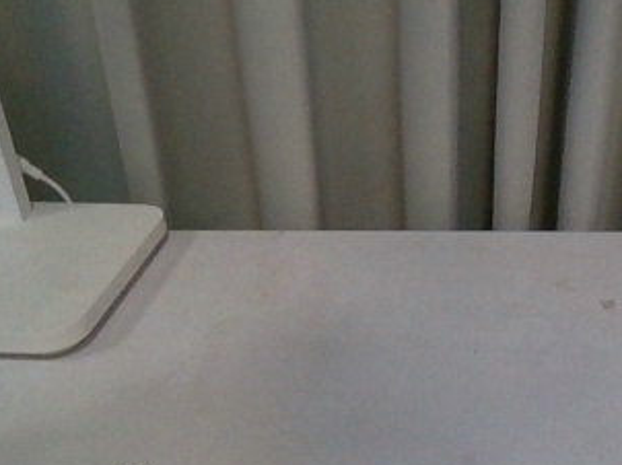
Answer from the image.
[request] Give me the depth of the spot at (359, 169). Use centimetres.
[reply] 62.2 centimetres
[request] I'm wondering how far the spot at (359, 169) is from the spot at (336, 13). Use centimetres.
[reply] 11.4 centimetres
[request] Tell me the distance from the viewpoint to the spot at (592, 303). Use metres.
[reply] 0.464 metres
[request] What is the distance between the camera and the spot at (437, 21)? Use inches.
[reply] 21.1 inches
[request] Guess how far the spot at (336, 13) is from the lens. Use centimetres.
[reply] 57.2 centimetres
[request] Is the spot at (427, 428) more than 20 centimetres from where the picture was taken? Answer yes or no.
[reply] yes
